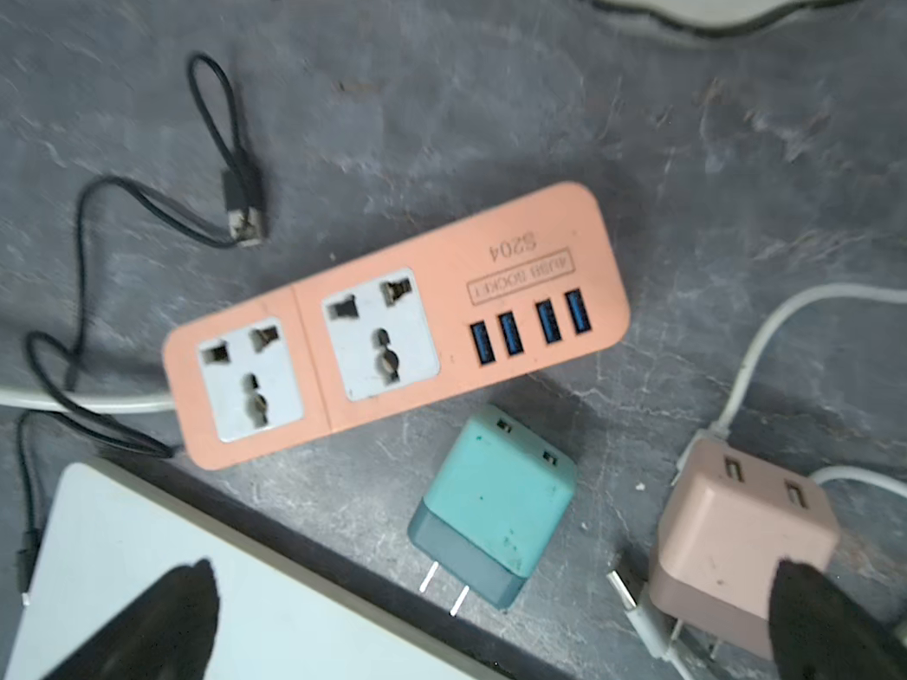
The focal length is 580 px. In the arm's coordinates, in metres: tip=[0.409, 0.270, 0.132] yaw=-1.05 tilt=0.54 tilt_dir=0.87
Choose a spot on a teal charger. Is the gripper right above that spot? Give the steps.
Teal charger: at (495, 501)
Going straight down, the gripper lands at: (564, 430)
Offset right in the picture ≈ -0.020 m
Offset up in the picture ≈ -0.016 m
Picture right, in the arm's axes = (cos(yaw), sin(yaw)) = (cos(-1.05), sin(-1.05)) = (0.498, -0.867)
Picture up, in the arm's axes = (-sin(yaw), cos(yaw)) = (0.867, 0.498)
Move = offset right * picture right + offset up * picture up = -0.020 * (0.498, -0.867) + (-0.016) * (0.867, 0.498) = (-0.024, 0.009) m
New position = tip + move = (0.409, 0.270) + (-0.024, 0.009) = (0.385, 0.279) m
Distance to move = sqrt((-0.024)^2 + 0.009^2) = 0.026 m
Lined up (within 0.02 m)? 0.026 >= 0.02, so no
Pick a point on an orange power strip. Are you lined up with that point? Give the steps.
Orange power strip: at (399, 326)
Going straight down, the gripper lands at: (564, 430)
Offset right in the picture ≈ -0.050 m
Offset up in the picture ≈ 0.036 m
Picture right, in the arm's axes = (cos(yaw), sin(yaw)) = (cos(-1.05), sin(-1.05)) = (0.498, -0.867)
Picture up, in the arm's axes = (-sin(yaw), cos(yaw)) = (0.867, 0.498)
Move = offset right * picture right + offset up * picture up = -0.050 * (0.498, -0.867) + 0.036 * (0.867, 0.498) = (0.006, 0.061) m
New position = tip + move = (0.409, 0.270) + (0.006, 0.061) = (0.415, 0.331) m
Distance to move = sqrt(0.006^2 + 0.061^2) = 0.061 m
Lined up (within 0.02 m)? 0.061 >= 0.02, so no
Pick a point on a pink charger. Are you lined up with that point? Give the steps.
Pink charger: at (733, 535)
Going straight down, the gripper lands at: (564, 430)
Offset right in the picture ≈ 0.051 m
Offset up in the picture ≈ -0.019 m
Picture right, in the arm's axes = (cos(yaw), sin(yaw)) = (cos(-1.05), sin(-1.05)) = (0.498, -0.867)
Picture up, in the arm's axes = (-sin(yaw), cos(yaw)) = (0.867, 0.498)
Move = offset right * picture right + offset up * picture up = 0.051 * (0.498, -0.867) + (-0.019) * (0.867, 0.498) = (0.009, -0.054) m
New position = tip + move = (0.409, 0.270) + (0.009, -0.054) = (0.418, 0.216) m
Distance to move = sqrt(0.009^2 + (-0.054)^2) = 0.055 m
Lined up (within 0.02 m)? 0.055 >= 0.02, so no
